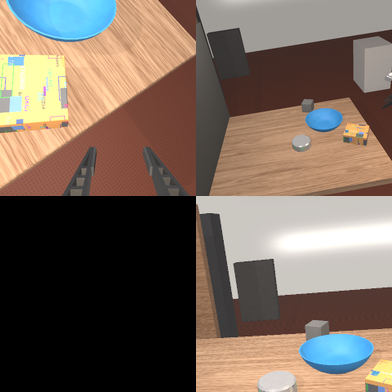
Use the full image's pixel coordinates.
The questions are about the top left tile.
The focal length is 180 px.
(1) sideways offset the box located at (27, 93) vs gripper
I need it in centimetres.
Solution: left: 11 centimetres
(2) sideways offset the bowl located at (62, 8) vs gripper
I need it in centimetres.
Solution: left: 10 centimetres
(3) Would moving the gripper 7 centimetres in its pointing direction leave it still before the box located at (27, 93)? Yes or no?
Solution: yes
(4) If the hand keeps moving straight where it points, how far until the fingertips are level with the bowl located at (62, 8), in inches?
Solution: approximately 11 inches
